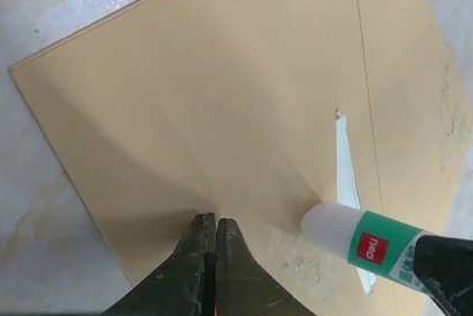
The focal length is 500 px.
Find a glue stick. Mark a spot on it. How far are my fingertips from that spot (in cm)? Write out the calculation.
Where the fingertips would meet: at (212, 231), depth ≈ 14.9 cm
Glue stick: at (360, 235), depth ≈ 16.2 cm
Ahead = object depth - fingertip depth = 16.2 - 14.9 = 1.3 cm
Right of the fingertips ≈ 4.9 cm
Down from the fingertips ≈ 0.3 cm
Total distance = sqrt(ahead^2 + right^2 + down^2) = sqrt(1.3^2 + 4.9^2 + 0.3^2) = 5.1 cm
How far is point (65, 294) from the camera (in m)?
0.13
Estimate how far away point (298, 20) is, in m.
0.15
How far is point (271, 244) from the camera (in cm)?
17.5
